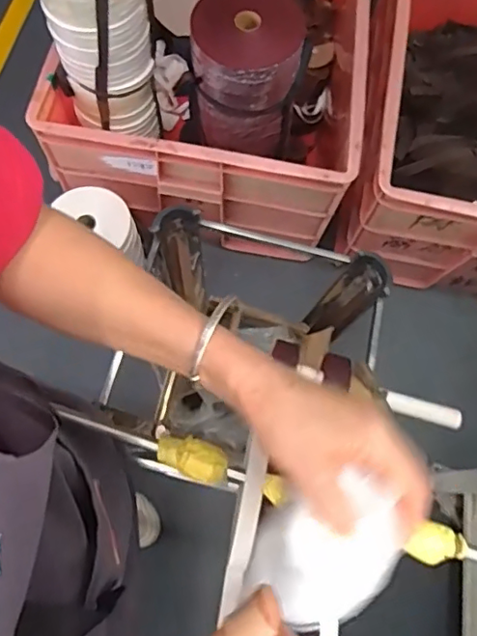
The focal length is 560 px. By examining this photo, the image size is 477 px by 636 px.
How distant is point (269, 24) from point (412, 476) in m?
0.698

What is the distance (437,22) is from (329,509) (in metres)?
1.599

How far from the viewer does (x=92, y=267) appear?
0.338 metres

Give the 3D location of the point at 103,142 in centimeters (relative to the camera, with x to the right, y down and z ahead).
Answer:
(-25.0, -33.2, 97.5)

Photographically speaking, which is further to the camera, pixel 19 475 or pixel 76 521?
pixel 76 521

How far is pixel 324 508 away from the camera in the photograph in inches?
12.69

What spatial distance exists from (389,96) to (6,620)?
1.057 meters

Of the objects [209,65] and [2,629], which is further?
[209,65]

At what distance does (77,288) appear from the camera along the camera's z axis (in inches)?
13.19

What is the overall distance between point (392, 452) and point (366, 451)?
1.5 cm

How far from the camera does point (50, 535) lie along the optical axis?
443 millimetres

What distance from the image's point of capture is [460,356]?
4.335ft

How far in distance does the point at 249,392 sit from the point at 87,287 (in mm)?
114

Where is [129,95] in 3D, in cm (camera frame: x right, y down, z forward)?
(-20.9, -43.4, 99.2)

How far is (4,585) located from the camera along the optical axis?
0.291 metres

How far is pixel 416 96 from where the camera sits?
1429mm

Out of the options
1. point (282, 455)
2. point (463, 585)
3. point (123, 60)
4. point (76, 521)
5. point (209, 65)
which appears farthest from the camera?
point (463, 585)

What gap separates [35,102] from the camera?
95.6 cm

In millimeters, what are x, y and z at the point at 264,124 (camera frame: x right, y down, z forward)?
(44, -347, 921)

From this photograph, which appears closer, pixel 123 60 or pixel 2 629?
pixel 2 629

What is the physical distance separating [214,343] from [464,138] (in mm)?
1279

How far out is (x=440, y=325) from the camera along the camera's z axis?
1.340m

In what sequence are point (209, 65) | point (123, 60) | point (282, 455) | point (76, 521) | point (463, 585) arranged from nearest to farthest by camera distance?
point (282, 455), point (76, 521), point (209, 65), point (123, 60), point (463, 585)
